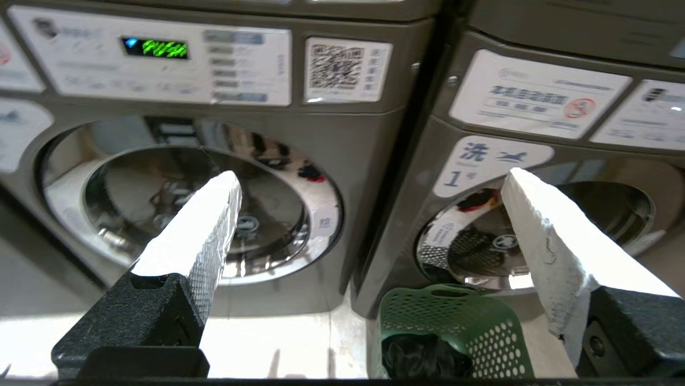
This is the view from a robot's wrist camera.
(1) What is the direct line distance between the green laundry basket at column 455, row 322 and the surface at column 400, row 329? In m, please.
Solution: 0.168 m
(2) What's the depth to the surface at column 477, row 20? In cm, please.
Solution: 39.5 cm
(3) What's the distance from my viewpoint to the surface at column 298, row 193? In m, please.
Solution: 0.635 m
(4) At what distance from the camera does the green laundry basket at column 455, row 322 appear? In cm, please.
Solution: 104.9 cm
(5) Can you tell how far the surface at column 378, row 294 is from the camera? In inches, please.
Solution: 39.2 in
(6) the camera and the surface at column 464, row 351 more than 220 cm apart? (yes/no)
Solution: No
